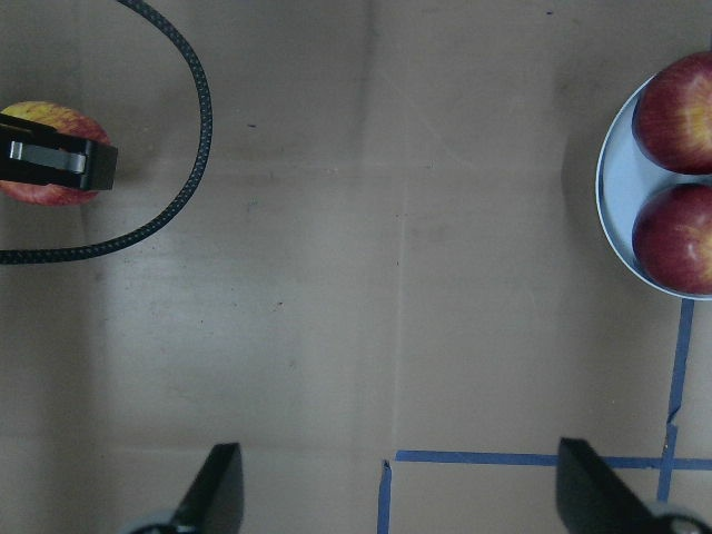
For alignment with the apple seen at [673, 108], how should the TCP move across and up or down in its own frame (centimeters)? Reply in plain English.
To center the apple seen at [673, 108] on the tool axis, the gripper moves 19 centimeters right and 14 centimeters up.

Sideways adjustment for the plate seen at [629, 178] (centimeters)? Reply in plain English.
Measured sideways from the fingers, the position of the plate seen at [629, 178] is 19 centimeters right.

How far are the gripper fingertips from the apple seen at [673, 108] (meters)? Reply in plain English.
The apple seen at [673, 108] sits 0.30 meters from the gripper's fingertips.

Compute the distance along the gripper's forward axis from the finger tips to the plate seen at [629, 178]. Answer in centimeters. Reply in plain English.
Looking down the gripper's axis, the fingertips are behind the plate seen at [629, 178] by 24 centimeters.

